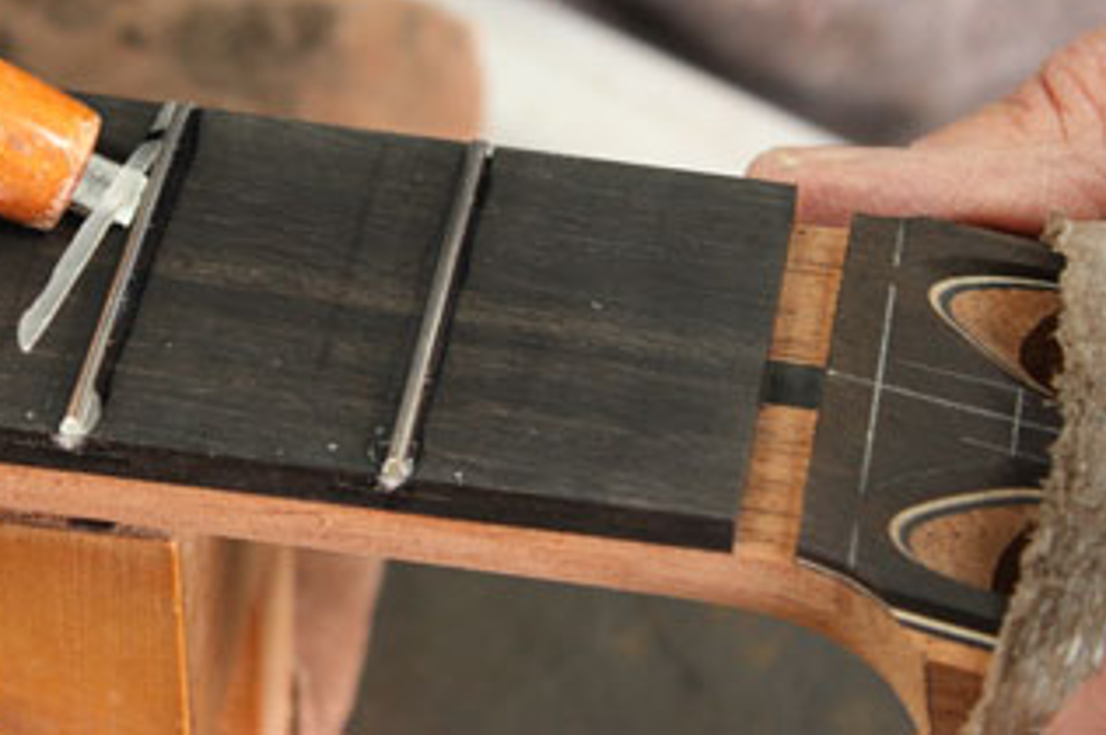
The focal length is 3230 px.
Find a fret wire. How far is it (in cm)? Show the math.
Pixel: (435, 316)
Edge pixels: (386, 491), (481, 141)
Span in the image = √((481 - 386)² + (491 - 141)²) = 363 px
Real span ≈ 4.0 cm
Distance = focal length · real span / span in the image = 3230 · 4.0 / 363 = 35.6 cm
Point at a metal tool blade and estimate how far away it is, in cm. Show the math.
Pixel: (89, 239)
Edge pixels: (19, 344), (155, 138)
Span in the image = √((155 - 19)² + (344 - 138)²) = 247 px
Real span ≈ 2.8 cm
Distance = focal length · real span / span in the image = 3230 · 2.8 / 247 = 36.6 cm
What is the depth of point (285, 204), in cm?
37.1
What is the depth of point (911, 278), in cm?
36.0
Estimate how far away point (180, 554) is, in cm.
36.8
